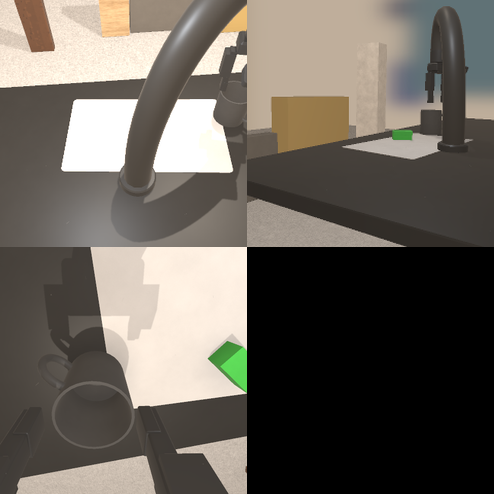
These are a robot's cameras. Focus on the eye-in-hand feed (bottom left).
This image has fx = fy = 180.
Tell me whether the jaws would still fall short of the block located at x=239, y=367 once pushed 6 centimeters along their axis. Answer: yes
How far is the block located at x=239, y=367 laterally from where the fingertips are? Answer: 19.0 centimeters right
